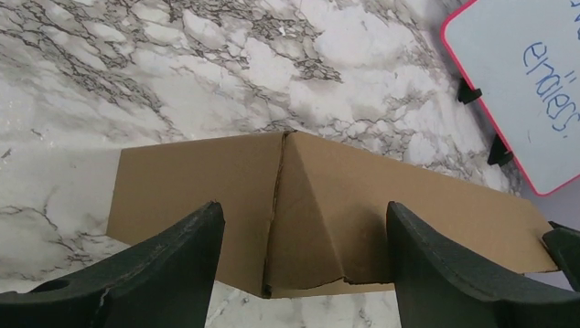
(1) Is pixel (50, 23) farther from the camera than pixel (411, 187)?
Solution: yes
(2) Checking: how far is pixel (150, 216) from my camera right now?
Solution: 22.8 cm
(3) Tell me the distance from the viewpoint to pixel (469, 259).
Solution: 8.8 cm
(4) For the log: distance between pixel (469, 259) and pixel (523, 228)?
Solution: 21.1 cm
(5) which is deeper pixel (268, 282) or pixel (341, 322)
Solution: pixel (341, 322)
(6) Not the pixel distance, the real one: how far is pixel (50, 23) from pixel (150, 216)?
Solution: 14.3 cm
